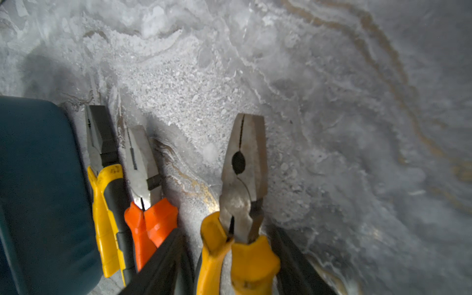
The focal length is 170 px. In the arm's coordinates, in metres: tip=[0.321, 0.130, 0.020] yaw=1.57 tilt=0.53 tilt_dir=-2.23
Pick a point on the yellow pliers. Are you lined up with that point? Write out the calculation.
Yellow pliers: pixel (230, 228)
Going straight down, the gripper lands at: (229, 238)
Gap right in the image ≈ 0.002 m
Gap up in the image ≈ 0.010 m
Image right, in the arm's axes = (cos(yaw), sin(yaw)) = (cos(1.57), sin(1.57)) = (0.001, 1.000)
Image up, in the arm's axes = (-sin(yaw), cos(yaw)) = (-1.000, 0.001)
Move = gap right · image right + gap up · image up = 0.002 · (0.001, 1.000) + 0.010 · (-1.000, 0.001) = (-0.010, 0.002) m
Goal = tip + move = (0.321, 0.130) + (-0.010, 0.002) = (0.311, 0.132) m
Distance to move = √((-0.010)² + 0.002²) = 0.010 m
Lined up (within 0.02 m)? 0.010 < 0.02, so yes
